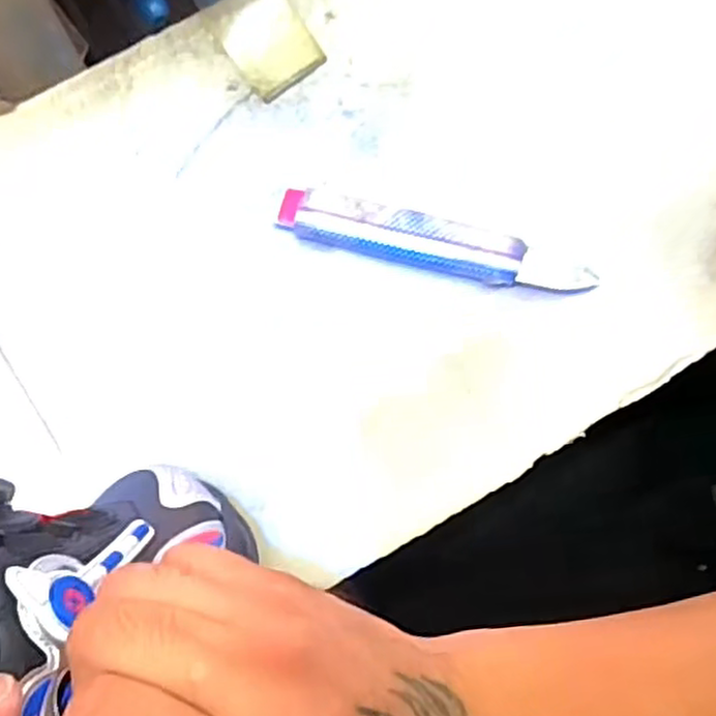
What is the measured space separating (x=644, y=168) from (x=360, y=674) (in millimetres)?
306

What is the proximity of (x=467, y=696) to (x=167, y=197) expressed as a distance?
11.00 inches

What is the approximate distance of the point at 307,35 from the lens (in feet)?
1.30

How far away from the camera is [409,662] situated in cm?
22.1

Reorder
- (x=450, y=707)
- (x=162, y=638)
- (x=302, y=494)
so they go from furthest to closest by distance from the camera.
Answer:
(x=302, y=494)
(x=450, y=707)
(x=162, y=638)

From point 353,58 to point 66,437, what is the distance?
24.8 centimetres

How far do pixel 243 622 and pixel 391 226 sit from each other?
0.23 metres

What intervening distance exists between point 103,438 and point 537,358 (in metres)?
0.22

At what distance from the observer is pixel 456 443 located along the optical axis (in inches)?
14.53

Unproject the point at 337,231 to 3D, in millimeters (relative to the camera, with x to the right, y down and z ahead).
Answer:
(-10, -64, 369)

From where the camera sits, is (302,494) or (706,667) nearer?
(706,667)

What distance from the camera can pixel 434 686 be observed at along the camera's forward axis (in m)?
0.22

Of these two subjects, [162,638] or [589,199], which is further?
[589,199]

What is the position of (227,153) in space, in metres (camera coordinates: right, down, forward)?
(-0.069, -0.108, 0.387)

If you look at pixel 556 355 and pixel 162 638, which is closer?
pixel 162 638

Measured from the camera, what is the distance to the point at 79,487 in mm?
351

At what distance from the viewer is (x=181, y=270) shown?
0.38 metres

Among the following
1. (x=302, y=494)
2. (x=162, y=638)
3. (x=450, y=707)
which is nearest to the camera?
(x=162, y=638)

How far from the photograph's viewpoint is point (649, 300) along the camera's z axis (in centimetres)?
37.7

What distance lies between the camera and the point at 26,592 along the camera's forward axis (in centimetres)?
21.1

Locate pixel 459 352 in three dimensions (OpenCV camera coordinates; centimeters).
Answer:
(5.2, -0.3, 37.1)

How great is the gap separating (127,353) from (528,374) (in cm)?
20.5

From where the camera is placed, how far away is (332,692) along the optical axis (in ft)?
0.61
